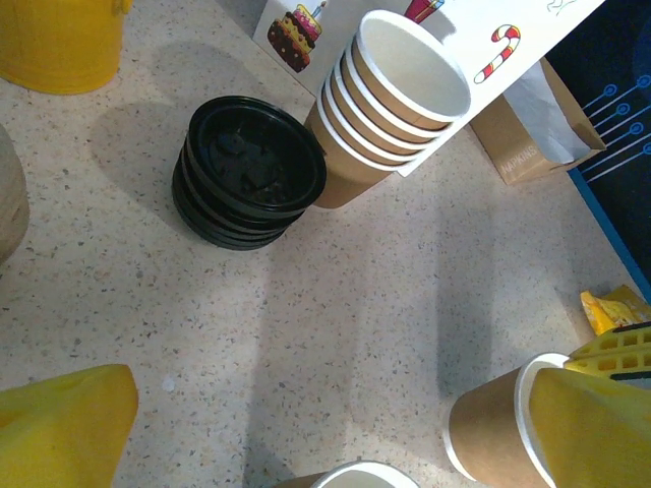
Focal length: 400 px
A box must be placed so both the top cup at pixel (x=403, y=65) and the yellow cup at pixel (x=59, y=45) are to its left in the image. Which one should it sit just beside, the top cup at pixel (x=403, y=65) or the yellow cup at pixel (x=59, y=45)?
the top cup
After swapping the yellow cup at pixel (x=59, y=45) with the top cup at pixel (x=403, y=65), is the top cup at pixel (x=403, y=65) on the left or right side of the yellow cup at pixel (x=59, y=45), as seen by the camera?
left
